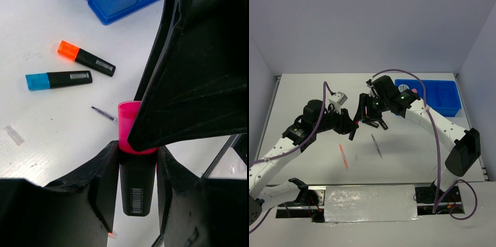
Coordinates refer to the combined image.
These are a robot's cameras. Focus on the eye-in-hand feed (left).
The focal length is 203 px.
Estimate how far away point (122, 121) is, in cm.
13.0
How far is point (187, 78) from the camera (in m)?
0.10
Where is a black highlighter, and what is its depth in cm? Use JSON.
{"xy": [137, 191], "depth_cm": 15.7}
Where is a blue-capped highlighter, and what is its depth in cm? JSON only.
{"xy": [58, 79], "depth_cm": 33.7}
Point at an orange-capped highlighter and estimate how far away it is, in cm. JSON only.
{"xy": [86, 57], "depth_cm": 36.6}
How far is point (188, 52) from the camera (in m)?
0.09
